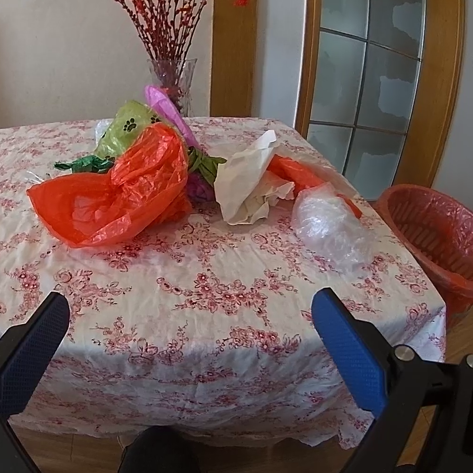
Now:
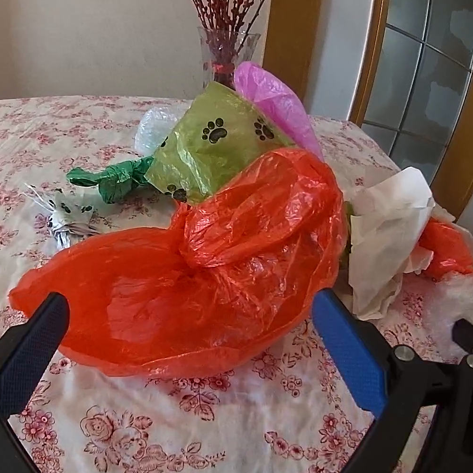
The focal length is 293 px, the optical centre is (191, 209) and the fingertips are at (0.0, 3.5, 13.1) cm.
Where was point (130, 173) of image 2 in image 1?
[91, 161]
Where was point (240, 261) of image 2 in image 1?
[134, 179]
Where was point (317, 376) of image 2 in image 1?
[195, 253]
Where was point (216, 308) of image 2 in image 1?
[123, 202]
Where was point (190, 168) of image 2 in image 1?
[117, 146]
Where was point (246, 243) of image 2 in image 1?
[136, 170]
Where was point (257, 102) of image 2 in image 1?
[152, 106]
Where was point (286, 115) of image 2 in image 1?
[165, 109]
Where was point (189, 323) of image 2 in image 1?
[112, 215]
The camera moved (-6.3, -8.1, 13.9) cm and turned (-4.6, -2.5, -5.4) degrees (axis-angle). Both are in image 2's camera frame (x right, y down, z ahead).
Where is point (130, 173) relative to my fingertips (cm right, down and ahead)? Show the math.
Same point in image 1: (91, 161)
Lens distortion: too large to triangulate
Depth by eye: about 25.0 cm
Right of the camera = (x - centre x) * depth / focal length = (130 - 191) * 25.0 / 293 = -5.2 cm
Down from the camera = (y - centre y) * depth / focal length = (173 - 209) * 25.0 / 293 = -3.1 cm
Offset = (right, down, depth) - fingertips = (-5.2, -3.1, 25.0) - (0.0, 3.5, 13.1) = (-5.2, -6.6, 11.9) cm
Between the fingers? no
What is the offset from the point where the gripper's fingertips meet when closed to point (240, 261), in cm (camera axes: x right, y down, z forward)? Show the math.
Same point in image 1: (134, 179)
Lens distortion: small
With the camera's turn undone = (134, 179) rotated by (4.6, 2.5, 5.4) degrees = (151, 151)
Shift in y = 151 - 261 = -110 px
Pixels from centre = 151 - 209 = -58 px
Depth = (focal length * move down - pixels from centre * move ahead) / shift = (293 * (-8.1) - (-58) * 13.9) / (-110) = (-2373.3 - (-806.2)) / (-110) = -1567.1 / (-110) = 14.2 cm
Right of the camera = (x - centre x) * depth / focal length = (240 - 191) * 14.2 / 293 = 2.4 cm
Down from the camera = (y - centre y) * depth / focal length = (261 - 209) * 14.2 / 293 = 2.5 cm
Offset = (right, down, depth) - fingertips = (2.4, 2.5, 14.2) - (0.0, 3.5, 13.1) = (2.4, -1.0, 1.1) cm
Between the fingers? maybe
